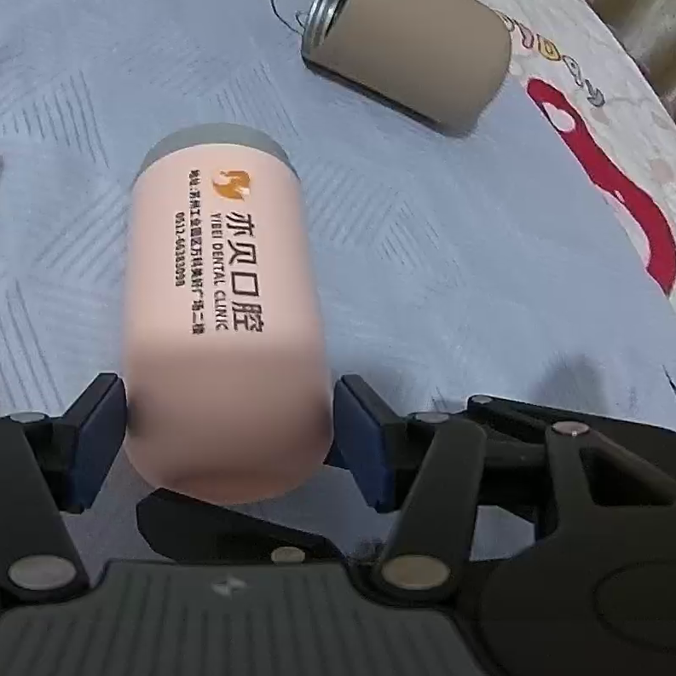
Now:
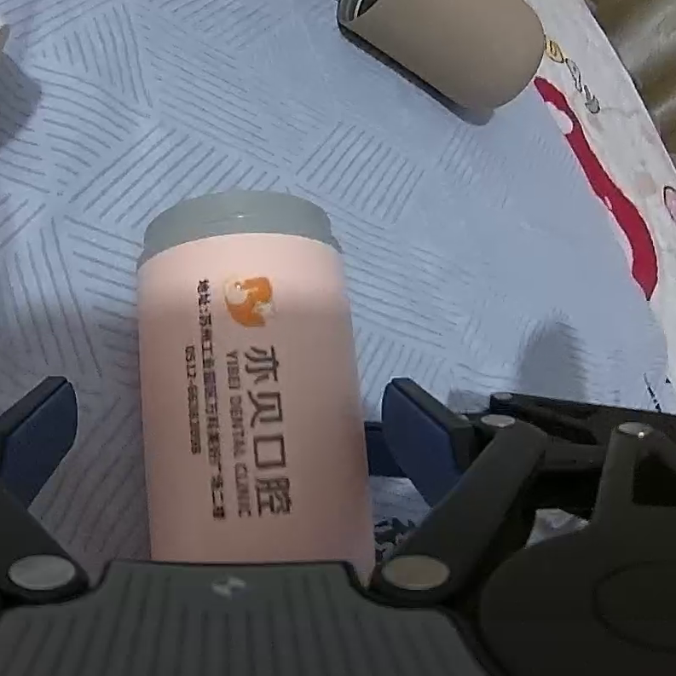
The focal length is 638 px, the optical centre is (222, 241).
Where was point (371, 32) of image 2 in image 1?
[334, 62]
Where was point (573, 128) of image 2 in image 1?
[575, 125]
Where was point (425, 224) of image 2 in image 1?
[404, 245]
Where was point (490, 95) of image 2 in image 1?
[463, 108]
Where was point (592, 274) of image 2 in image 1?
[599, 273]
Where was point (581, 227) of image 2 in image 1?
[584, 226]
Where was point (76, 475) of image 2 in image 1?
hidden
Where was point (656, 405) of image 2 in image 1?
out of view
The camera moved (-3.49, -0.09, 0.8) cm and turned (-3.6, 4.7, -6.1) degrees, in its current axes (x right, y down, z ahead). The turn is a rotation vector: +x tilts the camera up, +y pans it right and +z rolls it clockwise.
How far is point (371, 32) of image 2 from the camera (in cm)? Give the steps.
Match in image 1: (334, 62)
Lens distortion: too large to triangulate
Estimated depth ≈ 31.1 cm
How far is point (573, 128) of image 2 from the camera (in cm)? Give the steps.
Match in image 1: (575, 125)
Lens distortion: too large to triangulate
Estimated depth ≈ 51.6 cm
